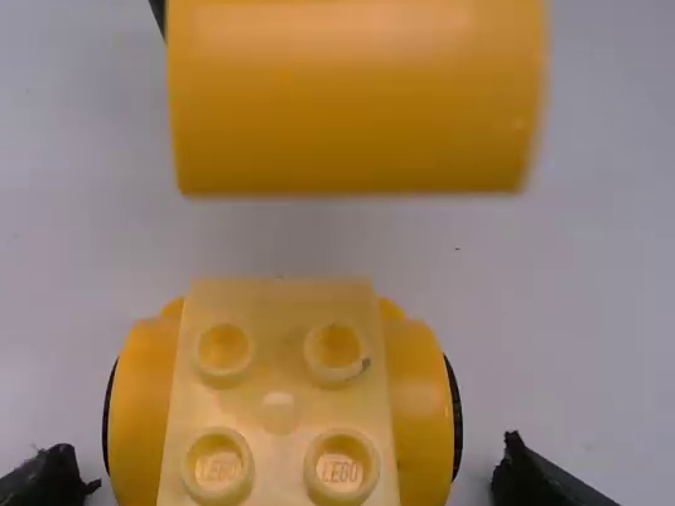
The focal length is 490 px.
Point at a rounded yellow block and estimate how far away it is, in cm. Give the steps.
Position in the image: (317, 91)
Opposite edges: (169, 91), (540, 91)
Apparent size = 540 - 169 = 371 px
True size: about 3.5 cm
Distance = focal length * true size / apparent size = 490 * 3.5 / 371 = 4.6 cm
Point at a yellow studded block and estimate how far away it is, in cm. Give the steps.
Position in the image: (280, 447)
Opposite edges: (169, 407), (389, 407)
Apparent size = 389 - 169 = 220 px
True size: about 3.2 cm
Distance = focal length * true size / apparent size = 490 * 3.2 / 220 = 7.1 cm
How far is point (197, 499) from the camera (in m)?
0.065
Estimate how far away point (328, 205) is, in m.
0.146
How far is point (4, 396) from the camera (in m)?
0.114
